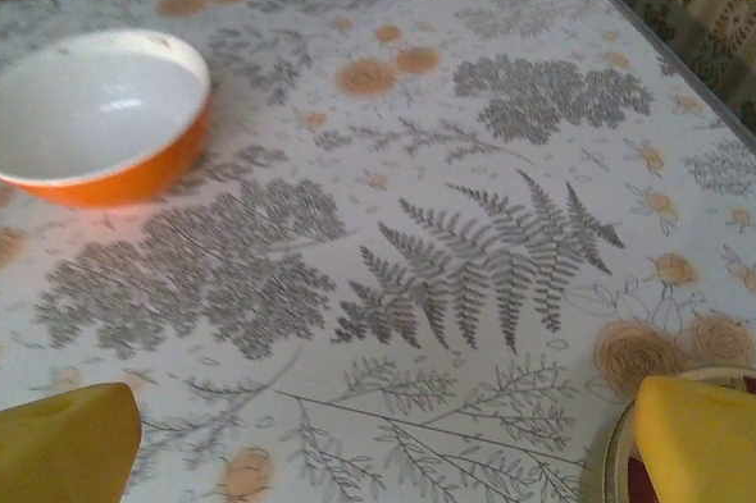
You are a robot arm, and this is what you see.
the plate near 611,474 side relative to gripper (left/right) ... Right.
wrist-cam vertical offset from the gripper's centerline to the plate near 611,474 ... 79 millimetres down.
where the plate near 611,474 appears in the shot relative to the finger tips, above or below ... Below.
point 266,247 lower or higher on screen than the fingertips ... Higher.
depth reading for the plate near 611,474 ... 168 millimetres.
